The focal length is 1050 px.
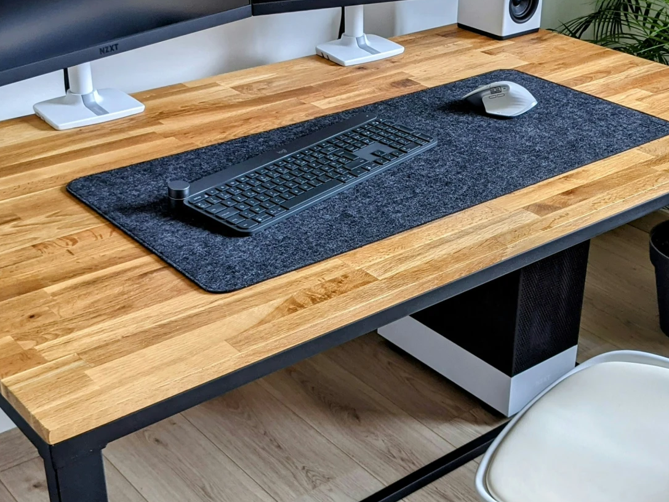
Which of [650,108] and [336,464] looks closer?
[650,108]

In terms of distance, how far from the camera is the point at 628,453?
1345 millimetres

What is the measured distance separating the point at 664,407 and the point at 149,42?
37.0 inches

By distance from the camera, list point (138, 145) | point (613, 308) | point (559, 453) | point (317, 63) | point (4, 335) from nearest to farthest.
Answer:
point (4, 335)
point (559, 453)
point (138, 145)
point (317, 63)
point (613, 308)

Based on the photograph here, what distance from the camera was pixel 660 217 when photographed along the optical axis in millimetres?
3036

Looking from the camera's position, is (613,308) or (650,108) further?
(613,308)

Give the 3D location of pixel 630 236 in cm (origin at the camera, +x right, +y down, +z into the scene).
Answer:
(85, -4, 295)

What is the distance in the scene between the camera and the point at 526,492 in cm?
129

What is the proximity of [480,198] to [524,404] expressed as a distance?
921 millimetres

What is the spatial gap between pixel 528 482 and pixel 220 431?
1013mm

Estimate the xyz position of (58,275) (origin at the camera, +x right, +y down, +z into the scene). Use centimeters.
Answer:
(-32, 3, 124)

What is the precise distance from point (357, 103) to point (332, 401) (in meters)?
0.77

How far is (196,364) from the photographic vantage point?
1074 millimetres

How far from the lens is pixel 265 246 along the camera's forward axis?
4.24 feet

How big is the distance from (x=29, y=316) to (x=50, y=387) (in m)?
0.15

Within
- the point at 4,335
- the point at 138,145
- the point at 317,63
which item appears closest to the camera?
the point at 4,335

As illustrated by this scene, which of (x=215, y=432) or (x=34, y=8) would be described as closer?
(x=34, y=8)

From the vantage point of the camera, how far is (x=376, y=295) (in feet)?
3.88

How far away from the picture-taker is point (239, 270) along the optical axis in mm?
1241

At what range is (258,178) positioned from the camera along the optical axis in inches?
56.4

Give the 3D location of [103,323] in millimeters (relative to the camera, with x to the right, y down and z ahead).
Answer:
(-249, 78, 1149)

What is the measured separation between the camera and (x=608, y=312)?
2586 mm

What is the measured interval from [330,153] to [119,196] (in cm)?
30
